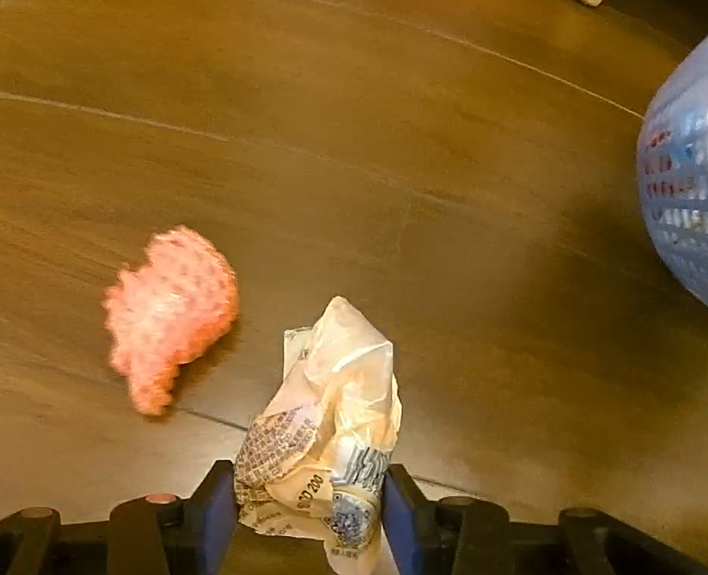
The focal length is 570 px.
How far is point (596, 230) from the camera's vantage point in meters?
0.302

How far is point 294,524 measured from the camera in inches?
5.01

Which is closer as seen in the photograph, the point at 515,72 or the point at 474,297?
the point at 474,297

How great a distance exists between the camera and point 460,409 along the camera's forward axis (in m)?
0.244

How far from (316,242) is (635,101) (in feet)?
0.886

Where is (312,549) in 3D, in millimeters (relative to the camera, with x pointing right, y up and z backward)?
(-16, -104, -209)

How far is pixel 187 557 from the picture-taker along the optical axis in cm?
8.6

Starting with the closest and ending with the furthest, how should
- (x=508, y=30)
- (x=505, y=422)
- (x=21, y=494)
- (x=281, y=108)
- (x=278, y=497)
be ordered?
(x=278, y=497) < (x=21, y=494) < (x=505, y=422) < (x=281, y=108) < (x=508, y=30)

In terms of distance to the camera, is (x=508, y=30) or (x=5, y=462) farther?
(x=508, y=30)

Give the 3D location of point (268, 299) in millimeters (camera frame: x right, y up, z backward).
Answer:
(-38, -5, -253)

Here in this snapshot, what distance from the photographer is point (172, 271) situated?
21.7cm

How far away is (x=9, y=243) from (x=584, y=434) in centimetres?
29.6

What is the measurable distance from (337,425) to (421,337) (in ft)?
0.420

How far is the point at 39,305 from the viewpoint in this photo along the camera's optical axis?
0.770 feet

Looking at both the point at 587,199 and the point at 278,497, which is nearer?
the point at 278,497

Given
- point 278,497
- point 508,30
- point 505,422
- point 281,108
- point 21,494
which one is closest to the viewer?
point 278,497

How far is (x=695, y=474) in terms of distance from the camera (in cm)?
24.8

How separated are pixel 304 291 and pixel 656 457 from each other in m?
0.194

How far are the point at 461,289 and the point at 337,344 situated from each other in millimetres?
138

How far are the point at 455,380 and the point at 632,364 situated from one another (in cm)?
10.2

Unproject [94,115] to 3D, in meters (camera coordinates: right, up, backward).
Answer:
(-0.143, 0.100, -0.286)

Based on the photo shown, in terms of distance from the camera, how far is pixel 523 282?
0.278 meters

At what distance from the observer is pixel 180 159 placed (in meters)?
0.280
